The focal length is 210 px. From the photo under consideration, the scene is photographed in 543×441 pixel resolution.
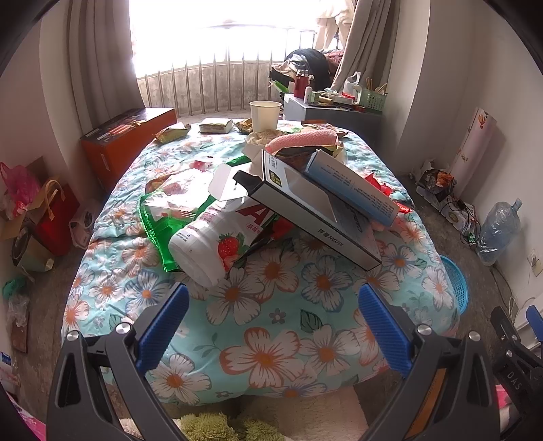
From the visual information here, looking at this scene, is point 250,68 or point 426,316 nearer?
point 426,316

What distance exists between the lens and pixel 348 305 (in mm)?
214

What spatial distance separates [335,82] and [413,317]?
146.8cm

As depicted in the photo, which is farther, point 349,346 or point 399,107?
point 399,107

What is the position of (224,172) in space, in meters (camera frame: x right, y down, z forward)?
(-0.051, -0.062, 0.219)

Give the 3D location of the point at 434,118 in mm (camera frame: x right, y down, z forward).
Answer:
(1144, -769, 973)

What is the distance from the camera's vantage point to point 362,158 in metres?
0.421

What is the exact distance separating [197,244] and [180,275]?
0.081 m

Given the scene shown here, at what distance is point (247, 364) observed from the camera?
16.6cm

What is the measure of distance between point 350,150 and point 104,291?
533 millimetres

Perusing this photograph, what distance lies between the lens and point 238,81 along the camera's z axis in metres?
1.821

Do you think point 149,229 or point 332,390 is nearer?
point 332,390

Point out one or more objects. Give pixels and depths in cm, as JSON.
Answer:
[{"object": "cup", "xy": [265, 115], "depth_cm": 40.1}, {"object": "strawberry bottle", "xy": [210, 244], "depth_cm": 18.1}, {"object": "grey box", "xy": [316, 210], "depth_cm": 18.8}, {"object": "blue box", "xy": [353, 187], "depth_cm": 22.4}, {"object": "bed", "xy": [272, 288], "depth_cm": 22.8}]

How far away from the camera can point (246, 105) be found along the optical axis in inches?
81.02

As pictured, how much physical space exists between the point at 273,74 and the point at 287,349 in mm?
1935

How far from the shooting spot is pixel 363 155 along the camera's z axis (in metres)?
0.428

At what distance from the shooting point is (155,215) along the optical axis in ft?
0.793

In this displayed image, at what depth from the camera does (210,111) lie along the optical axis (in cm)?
201.2
